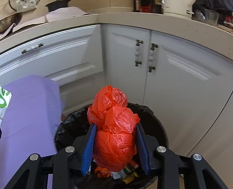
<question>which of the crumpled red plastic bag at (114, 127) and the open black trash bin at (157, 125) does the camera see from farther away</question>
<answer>open black trash bin</answer>
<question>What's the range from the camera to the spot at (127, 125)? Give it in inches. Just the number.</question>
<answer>4.2</answer>
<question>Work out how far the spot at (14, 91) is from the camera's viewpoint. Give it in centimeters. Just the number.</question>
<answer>28.6</answer>
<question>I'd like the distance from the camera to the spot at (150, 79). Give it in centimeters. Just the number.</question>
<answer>50.0</answer>
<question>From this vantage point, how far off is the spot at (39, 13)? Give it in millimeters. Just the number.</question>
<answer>757</answer>
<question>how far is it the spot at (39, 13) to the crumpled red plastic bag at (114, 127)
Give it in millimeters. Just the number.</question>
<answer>1221</answer>
